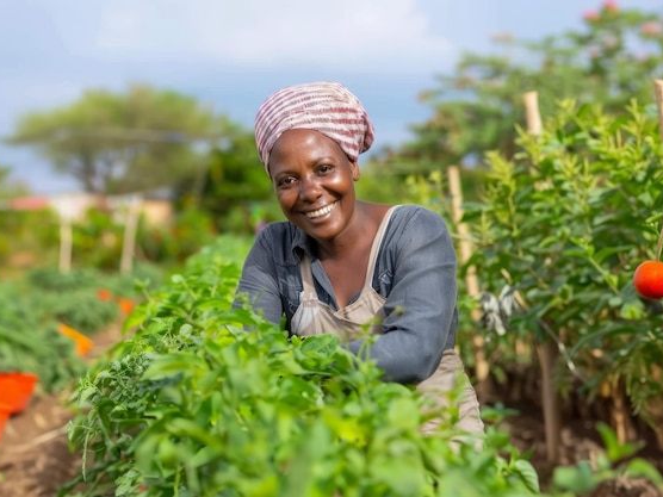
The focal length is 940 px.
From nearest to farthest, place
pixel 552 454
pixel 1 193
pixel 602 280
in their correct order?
pixel 602 280
pixel 552 454
pixel 1 193

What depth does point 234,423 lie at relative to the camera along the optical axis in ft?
4.04

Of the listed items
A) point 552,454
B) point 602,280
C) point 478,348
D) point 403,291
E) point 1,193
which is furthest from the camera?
point 1,193

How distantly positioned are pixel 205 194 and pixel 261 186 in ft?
7.26

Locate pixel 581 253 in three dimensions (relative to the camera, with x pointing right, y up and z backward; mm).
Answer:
(831, -16, -3128)

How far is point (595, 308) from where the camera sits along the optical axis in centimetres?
336

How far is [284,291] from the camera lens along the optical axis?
8.12ft

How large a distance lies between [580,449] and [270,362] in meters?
2.99

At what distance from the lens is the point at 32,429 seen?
17.2 ft

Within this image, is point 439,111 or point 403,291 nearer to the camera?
point 403,291

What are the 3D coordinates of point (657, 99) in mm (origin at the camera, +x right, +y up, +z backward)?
(1099, 502, -3172)

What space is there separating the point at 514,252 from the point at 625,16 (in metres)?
14.2

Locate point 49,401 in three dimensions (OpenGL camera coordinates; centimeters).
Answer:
(-173, -94, -575)

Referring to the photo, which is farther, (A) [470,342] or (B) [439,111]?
(B) [439,111]

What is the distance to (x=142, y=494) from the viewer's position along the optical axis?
1.49 meters

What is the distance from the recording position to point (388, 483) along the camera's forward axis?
1.12 metres

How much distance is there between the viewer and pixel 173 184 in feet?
82.0

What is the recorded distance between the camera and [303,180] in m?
2.23

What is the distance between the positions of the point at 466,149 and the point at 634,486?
12.5 m

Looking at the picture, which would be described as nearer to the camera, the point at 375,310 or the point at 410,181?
the point at 375,310

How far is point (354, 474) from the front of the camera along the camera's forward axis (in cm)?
117

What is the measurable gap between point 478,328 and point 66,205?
13801 mm

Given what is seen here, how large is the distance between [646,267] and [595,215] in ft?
3.69
